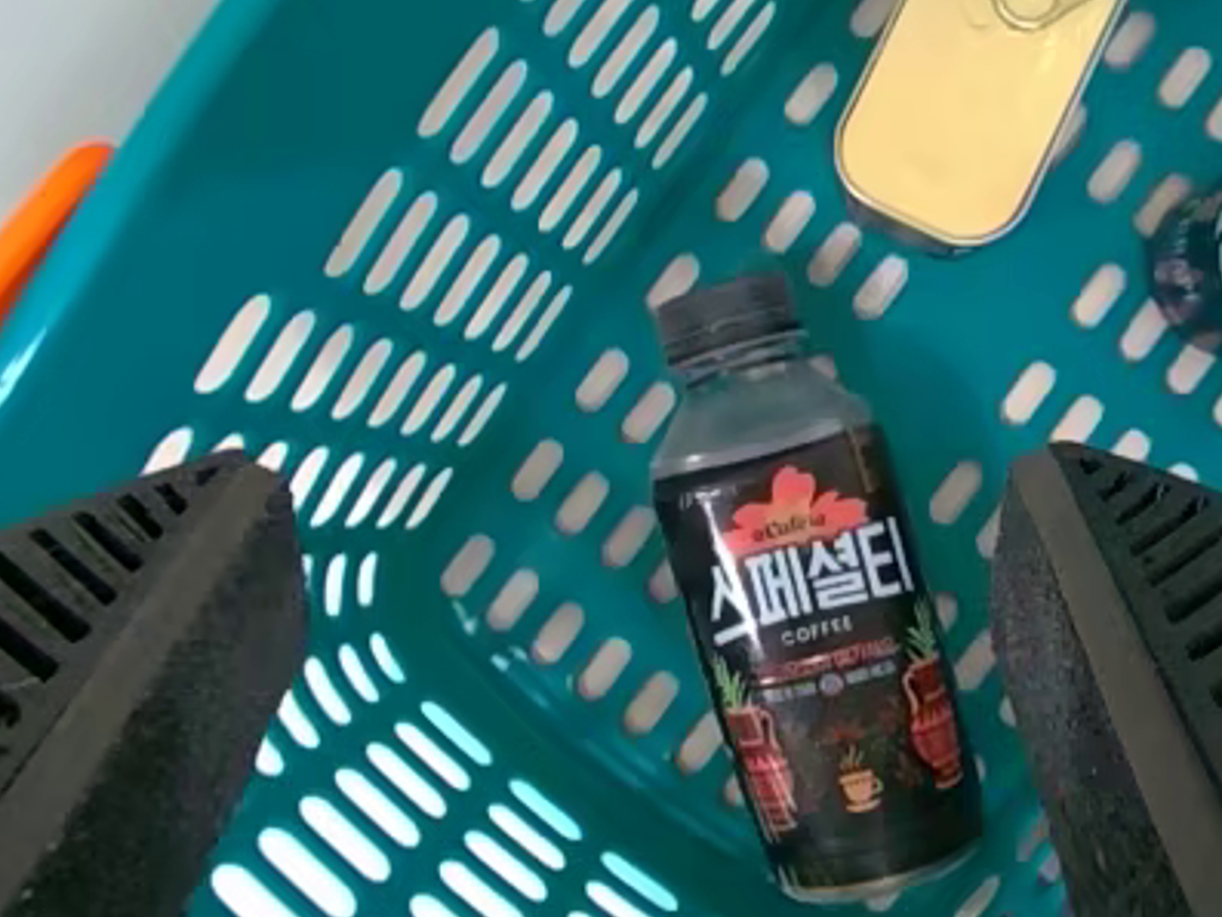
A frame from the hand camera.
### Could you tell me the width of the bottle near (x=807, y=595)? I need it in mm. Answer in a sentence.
The real-world width of the bottle near (x=807, y=595) is close to 61 millimeters.

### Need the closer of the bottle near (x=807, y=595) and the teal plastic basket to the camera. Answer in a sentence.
Of the teal plastic basket and the bottle near (x=807, y=595), the one nearer the lens is the teal plastic basket.

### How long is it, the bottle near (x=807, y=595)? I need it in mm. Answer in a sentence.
The real-world length of the bottle near (x=807, y=595) comes to approximately 161 millimeters.

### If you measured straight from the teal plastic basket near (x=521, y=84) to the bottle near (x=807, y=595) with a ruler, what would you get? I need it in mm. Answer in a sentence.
Between the teal plastic basket near (x=521, y=84) and the bottle near (x=807, y=595), the distance is 142 millimeters.

